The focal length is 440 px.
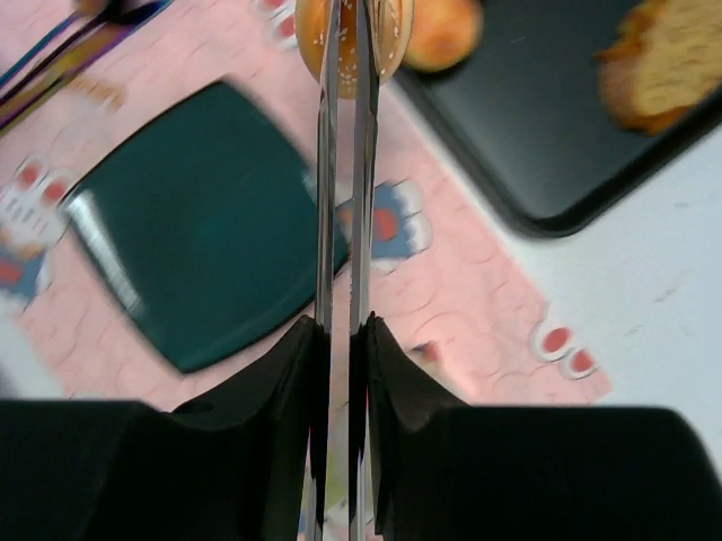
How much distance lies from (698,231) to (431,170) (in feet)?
0.686

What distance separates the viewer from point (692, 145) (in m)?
0.318

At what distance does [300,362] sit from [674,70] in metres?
0.353

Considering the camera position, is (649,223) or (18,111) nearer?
(649,223)

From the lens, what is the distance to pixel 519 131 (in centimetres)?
33.9

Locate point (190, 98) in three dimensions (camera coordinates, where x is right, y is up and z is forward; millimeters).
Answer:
(-131, 137, 335)

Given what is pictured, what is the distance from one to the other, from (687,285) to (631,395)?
0.094m

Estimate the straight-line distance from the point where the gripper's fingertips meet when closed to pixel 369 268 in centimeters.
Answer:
19.5

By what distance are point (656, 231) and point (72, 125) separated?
474 millimetres

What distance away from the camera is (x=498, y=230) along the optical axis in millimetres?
342

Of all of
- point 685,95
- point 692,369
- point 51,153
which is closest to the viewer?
point 685,95

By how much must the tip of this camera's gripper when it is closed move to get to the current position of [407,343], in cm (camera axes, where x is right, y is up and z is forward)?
(4.3, -3.5, 19.8)

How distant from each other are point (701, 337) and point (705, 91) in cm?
18.0

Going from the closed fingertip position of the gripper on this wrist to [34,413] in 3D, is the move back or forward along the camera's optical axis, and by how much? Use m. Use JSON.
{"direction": "back", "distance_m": 0.115}

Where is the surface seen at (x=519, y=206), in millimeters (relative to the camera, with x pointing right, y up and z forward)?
(121, 54, 337)

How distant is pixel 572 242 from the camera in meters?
0.339

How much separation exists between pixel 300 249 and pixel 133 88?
0.195 meters

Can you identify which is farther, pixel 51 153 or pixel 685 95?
pixel 51 153

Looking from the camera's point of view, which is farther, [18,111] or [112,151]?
[18,111]

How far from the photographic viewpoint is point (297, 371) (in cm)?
9.7

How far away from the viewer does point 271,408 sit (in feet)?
0.248

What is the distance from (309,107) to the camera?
0.348m

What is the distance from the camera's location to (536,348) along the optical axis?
341mm

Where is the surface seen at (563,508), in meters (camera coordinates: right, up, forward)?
(0.014, -0.016, 0.030)

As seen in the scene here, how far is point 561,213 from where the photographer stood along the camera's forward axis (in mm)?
337

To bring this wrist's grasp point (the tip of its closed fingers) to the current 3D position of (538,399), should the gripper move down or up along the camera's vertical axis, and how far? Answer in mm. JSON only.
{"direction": "down", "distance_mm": 79}

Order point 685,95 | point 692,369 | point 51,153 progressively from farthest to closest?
point 51,153 → point 692,369 → point 685,95
